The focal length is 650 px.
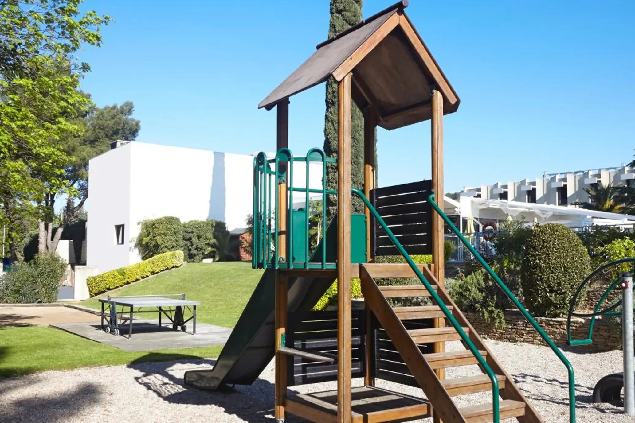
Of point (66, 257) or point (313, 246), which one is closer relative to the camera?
point (313, 246)

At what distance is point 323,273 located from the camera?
6.36m

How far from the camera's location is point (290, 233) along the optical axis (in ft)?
20.9

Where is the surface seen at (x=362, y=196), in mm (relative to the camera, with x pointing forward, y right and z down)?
(6620, 468, -154)

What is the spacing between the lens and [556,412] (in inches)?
286

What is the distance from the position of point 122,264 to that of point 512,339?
992 inches

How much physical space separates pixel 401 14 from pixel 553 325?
26.7ft

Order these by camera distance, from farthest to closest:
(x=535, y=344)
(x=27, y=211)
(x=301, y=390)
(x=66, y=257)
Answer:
(x=66, y=257) > (x=27, y=211) > (x=535, y=344) > (x=301, y=390)

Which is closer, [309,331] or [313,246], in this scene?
[309,331]

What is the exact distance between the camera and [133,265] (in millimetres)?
29234

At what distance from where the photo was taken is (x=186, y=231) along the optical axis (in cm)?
3229

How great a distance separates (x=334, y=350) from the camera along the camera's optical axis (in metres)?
7.34

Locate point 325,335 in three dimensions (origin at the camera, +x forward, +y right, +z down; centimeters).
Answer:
(728, 9, 139)

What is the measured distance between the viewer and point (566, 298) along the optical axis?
1248cm

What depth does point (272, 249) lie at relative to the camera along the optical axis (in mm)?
7115

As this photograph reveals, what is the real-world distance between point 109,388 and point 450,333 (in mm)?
5248

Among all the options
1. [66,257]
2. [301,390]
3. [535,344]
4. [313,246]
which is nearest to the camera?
[301,390]

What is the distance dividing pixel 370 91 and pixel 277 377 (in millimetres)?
3391

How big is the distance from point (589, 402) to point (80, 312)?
698 inches

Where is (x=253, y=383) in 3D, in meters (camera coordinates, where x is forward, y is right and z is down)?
(9.63, -0.92, 2.52)

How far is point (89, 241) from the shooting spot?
39.4 m

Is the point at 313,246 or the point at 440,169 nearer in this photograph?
the point at 440,169

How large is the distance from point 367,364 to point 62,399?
3876 mm
